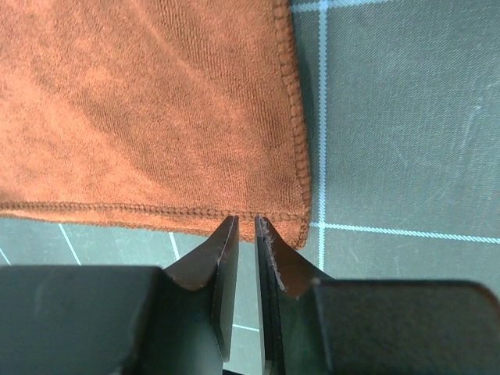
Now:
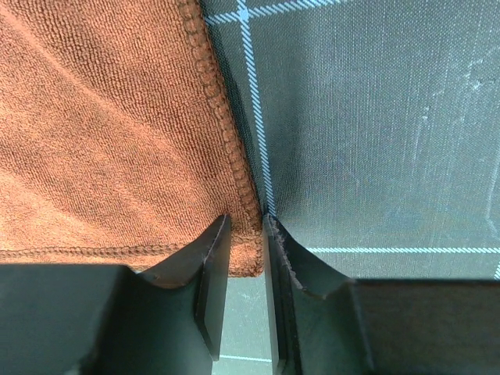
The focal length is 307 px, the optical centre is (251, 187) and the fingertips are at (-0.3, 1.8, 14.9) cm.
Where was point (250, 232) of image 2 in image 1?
[301, 206]
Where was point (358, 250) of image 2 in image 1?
[398, 232]
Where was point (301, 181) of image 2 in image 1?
[353, 160]
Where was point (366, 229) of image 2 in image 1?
[408, 211]
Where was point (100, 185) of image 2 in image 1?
[173, 149]
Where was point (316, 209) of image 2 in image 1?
[364, 188]
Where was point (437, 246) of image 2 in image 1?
[476, 235]
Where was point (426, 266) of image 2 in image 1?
[463, 254]
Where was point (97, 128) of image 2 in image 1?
[180, 96]
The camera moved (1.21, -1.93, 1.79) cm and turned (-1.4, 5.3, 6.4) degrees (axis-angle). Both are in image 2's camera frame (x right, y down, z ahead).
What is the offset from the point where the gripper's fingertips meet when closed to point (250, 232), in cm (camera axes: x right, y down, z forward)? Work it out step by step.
Same point in image 1: (301, 206)
Lens distortion: small
Corrected for the turn = (301, 206) rotated by (1.4, -5.3, -6.4) degrees = (274, 194)
Parallax in y = 194 - 232 = -38 px
Pixels from centre = 194 - 187 = 7 px
Depth = (focal length * move down - pixels from centre * move ahead) / parallax = (307 * (-1.93) - 7 * 1.79) / (-38) = (-592.51 - 12.53) / (-38) = -605.04 / (-38) = 15.9 cm
Right of the camera = (x - centre x) * depth / focal length = (250 - 251) * 15.9 / 307 = -0.1 cm
Down from the camera = (y - centre y) * depth / focal length = (232 - 187) * 15.9 / 307 = 2.3 cm
Offset = (right, down, depth) - fingertips = (-0.1, 2.3, 15.9) - (-0.3, 1.8, 14.9) = (0.2, 0.5, 1.0) cm
Is that point where the fingertips would close? maybe
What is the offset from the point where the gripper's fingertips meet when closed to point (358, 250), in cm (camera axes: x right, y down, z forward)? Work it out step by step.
Same point in image 1: (398, 232)
Lens distortion: small
Corrected for the turn = (398, 232) rotated by (1.4, -5.3, -6.4) degrees = (368, 208)
Parallax in y = 208 - 250 = -42 px
Pixels from centre = 208 - 187 = 21 px
Depth = (focal length * move down - pixels from centre * move ahead) / parallax = (307 * (-1.93) - 21 * 1.79) / (-42) = (-592.51 - 37.59) / (-42) = -630.1 / (-42) = 15.0 cm
Right of the camera = (x - centre x) * depth / focal length = (358 - 251) * 15.0 / 307 = 5.2 cm
Down from the camera = (y - centre y) * depth / focal length = (250 - 187) * 15.0 / 307 = 3.1 cm
Offset = (right, down, depth) - fingertips = (5.2, 3.1, 15.0) - (-0.3, 1.8, 14.9) = (5.5, 1.3, 0.1) cm
Is that point where the fingertips would close? no
